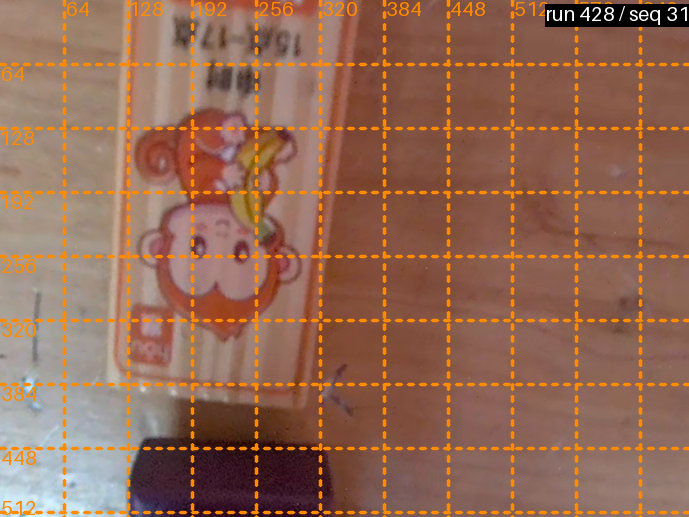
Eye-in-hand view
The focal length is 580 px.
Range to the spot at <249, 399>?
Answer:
The camera sees the spot at <249, 399> at a depth of 8.0 centimetres.
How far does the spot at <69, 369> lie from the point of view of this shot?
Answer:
From where the picture was taken, the spot at <69, 369> is about 9.0 centimetres away.
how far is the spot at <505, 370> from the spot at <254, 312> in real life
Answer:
The Euclidean distance from the spot at <254, 312> to the spot at <505, 370> measures 4.5 centimetres.
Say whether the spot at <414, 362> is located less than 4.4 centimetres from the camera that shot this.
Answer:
no
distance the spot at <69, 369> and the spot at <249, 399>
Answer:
The actual distance between the spot at <69, 369> and the spot at <249, 399> is close to 3.4 centimetres.
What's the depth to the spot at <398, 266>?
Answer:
In camera coordinates, the spot at <398, 266> has a depth of 9.4 centimetres.
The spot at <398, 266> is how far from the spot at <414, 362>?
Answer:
Going straight from the spot at <414, 362> to the spot at <398, 266> covers 1.5 centimetres.
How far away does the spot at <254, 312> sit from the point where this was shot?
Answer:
Seen from the camera, the spot at <254, 312> lies at a depth of 7.8 centimetres.
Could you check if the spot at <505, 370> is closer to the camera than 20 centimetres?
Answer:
yes
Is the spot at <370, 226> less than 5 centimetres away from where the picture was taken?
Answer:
no
